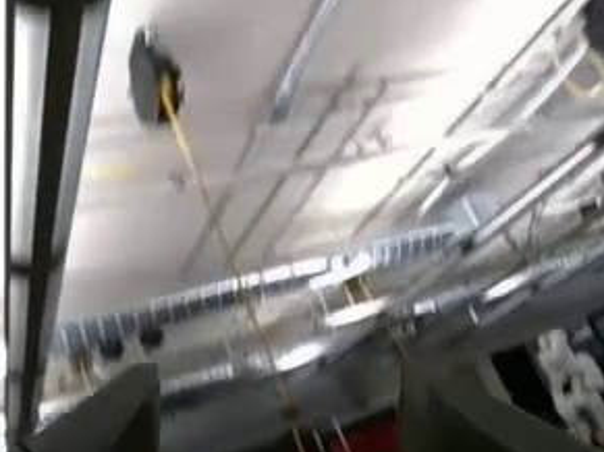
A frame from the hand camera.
<question>depth check: pixel x=360, y=448 vs pixel x=102, y=3, which is farther
[A] pixel x=360, y=448
[B] pixel x=102, y=3</question>
<answer>A</answer>
<question>How far is pixel x=108, y=168 to pixel x=426, y=98?
[A] 0.82 m
[B] 3.93 m
[C] 8.60 m
[D] 1.79 m</question>
<answer>D</answer>
<question>I want to know how far pixel x=295, y=314 is from pixel x=360, y=448.
[A] 1.96 m
[B] 1.14 m
[C] 0.66 m
[D] 0.38 m</question>
<answer>B</answer>
<question>Is pixel x=108, y=168 farther from the camera than pixel x=389, y=260?
[A] Yes
[B] No</question>
<answer>B</answer>
<question>Looking at this photo, what's the depth of pixel x=295, y=380?
[A] 12.12 m
[B] 57.12 m
[C] 5.58 m
[D] 26.31 m</question>
<answer>C</answer>
